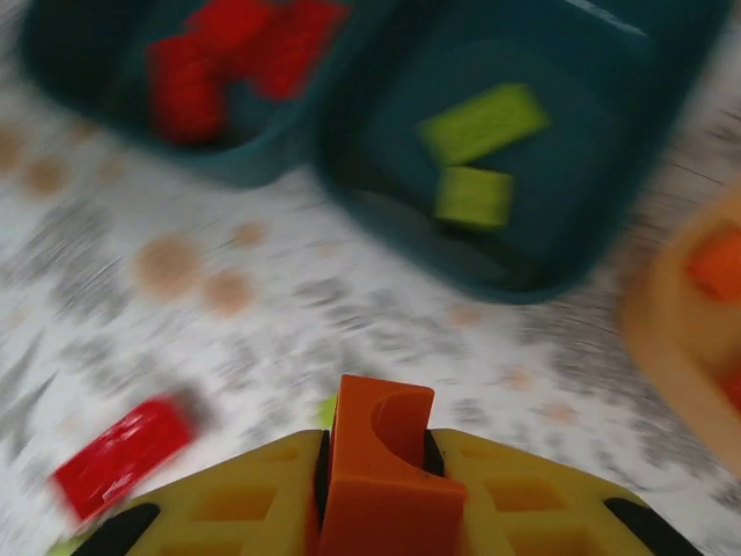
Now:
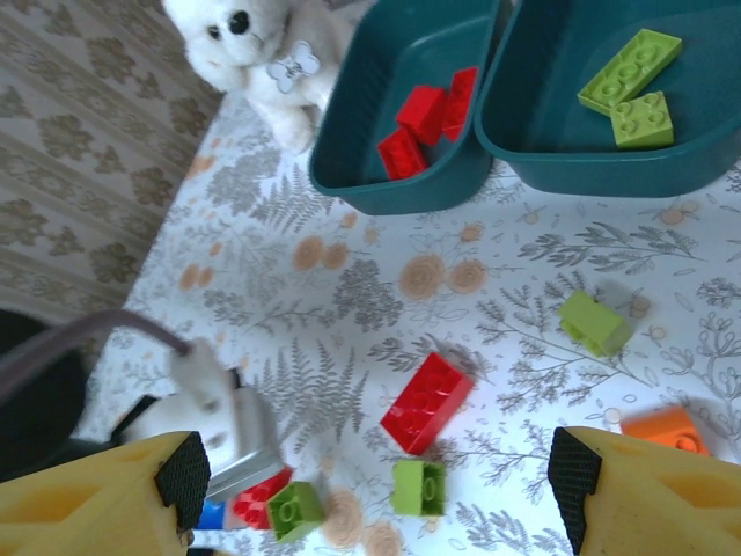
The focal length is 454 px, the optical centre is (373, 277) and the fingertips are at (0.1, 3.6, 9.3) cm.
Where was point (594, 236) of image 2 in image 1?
[385, 304]
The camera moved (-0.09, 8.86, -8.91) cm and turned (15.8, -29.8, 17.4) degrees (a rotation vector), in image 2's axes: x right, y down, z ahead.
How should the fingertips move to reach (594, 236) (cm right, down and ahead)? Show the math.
Match in image 1: (385, 304)
Lens distortion: small
Without the rotation = (385, 304) rotated by (-15.8, 29.8, -17.4) degrees = (689, 405)
Disparity in y = 405 - 236 = 169 px
Pixels from centre = 405 - 277 = 128 px
Depth = (focal length · move down - pixels from centre · move ahead) / disparity = (454 · 8.86 - 128 · (-8.91)) / 169 = (4022.44 - (-1140.48)) / 169 = 5162.92 / 169 = 30.5 cm
Right of the camera ≈ 15.0 cm
Down from the camera ≈ -2.8 cm
From the fingertips = (right, down, depth) - fingertips = (15.0, -2.8, 30.5) - (0.1, 3.6, 9.3) = (14.9, -6.4, 21.2) cm
Between the fingers? no
